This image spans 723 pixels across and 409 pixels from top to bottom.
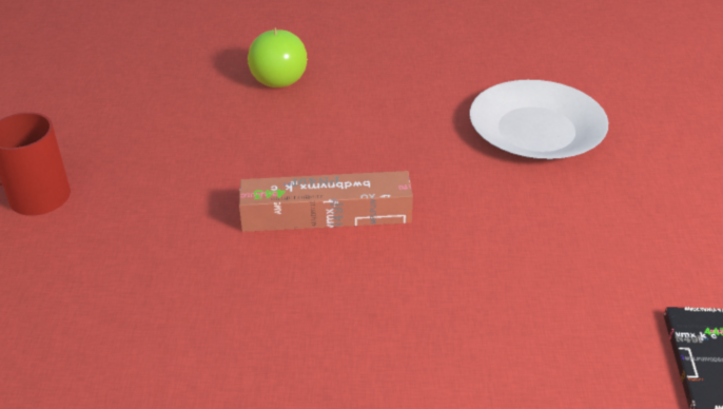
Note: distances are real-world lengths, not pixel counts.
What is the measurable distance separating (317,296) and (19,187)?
368 mm

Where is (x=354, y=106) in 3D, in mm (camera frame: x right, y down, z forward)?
(-9, -131, 1187)

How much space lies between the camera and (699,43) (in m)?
1.307

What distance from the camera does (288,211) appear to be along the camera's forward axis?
0.984 m

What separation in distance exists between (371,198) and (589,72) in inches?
17.61

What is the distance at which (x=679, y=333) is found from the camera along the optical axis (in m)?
0.868

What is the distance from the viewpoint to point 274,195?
985 millimetres

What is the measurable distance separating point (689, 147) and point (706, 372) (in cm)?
37.5

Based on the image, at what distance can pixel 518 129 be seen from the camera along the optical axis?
1140 mm

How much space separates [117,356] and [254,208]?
8.66 inches

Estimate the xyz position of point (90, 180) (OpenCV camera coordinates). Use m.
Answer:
(-0.331, -0.029, 1.070)

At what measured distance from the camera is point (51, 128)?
98.8cm

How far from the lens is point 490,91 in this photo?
1.176m

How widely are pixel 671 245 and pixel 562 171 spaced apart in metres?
0.162

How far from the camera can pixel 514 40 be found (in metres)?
1.317

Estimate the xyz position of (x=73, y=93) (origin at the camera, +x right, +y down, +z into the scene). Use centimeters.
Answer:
(-40.0, -15.4, 121.5)

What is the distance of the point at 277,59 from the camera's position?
1171 mm
